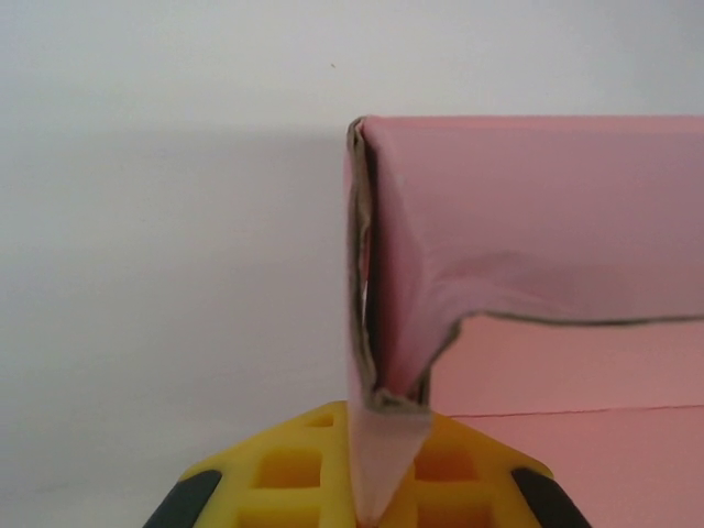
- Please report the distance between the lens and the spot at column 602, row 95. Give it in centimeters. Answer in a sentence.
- The camera sees the spot at column 602, row 95 at a depth of 37.6 centimeters.
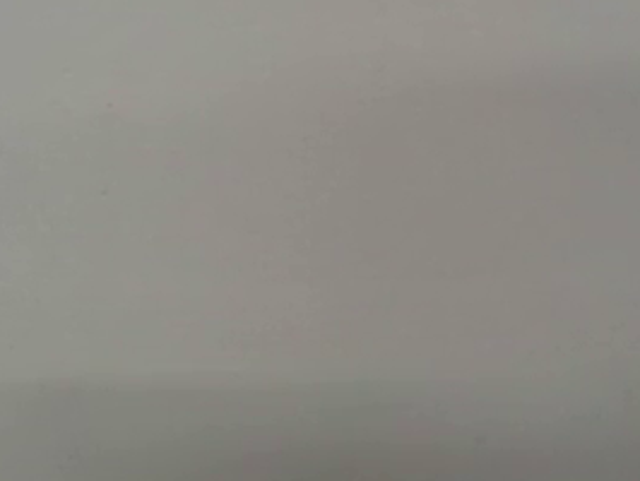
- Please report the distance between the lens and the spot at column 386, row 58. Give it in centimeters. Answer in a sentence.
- The camera sees the spot at column 386, row 58 at a depth of 21.1 centimeters.
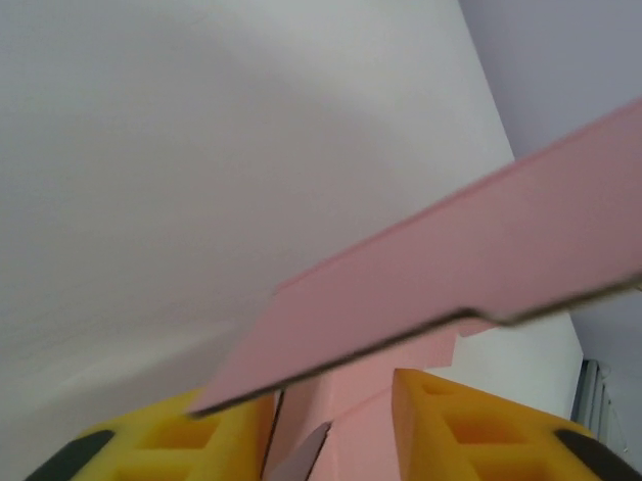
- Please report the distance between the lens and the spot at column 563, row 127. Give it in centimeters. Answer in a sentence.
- The camera sees the spot at column 563, row 127 at a depth of 59.9 centimeters.
